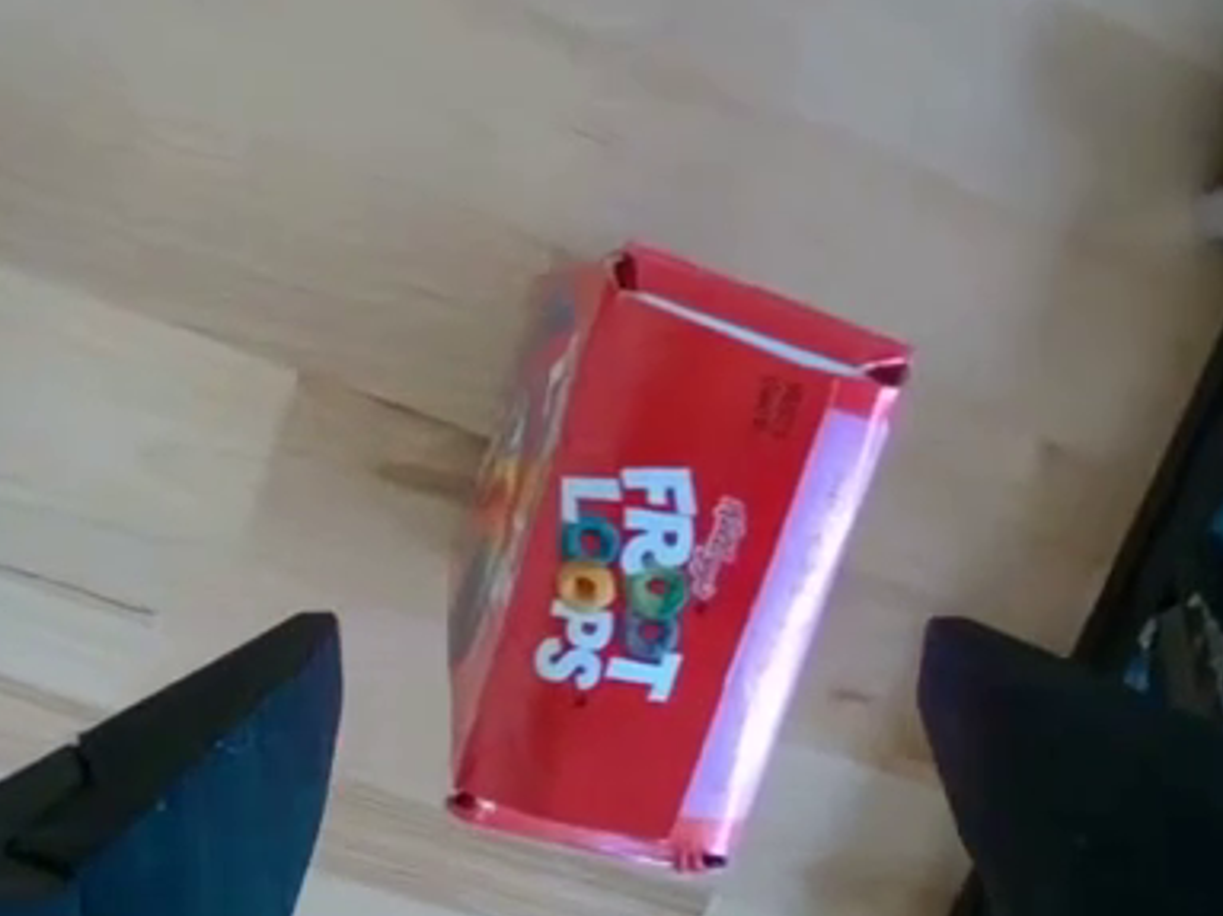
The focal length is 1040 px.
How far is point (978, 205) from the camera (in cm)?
24.5
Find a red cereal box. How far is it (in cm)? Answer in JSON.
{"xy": [688, 445], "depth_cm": 12.4}
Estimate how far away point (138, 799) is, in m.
0.066
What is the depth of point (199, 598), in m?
0.249
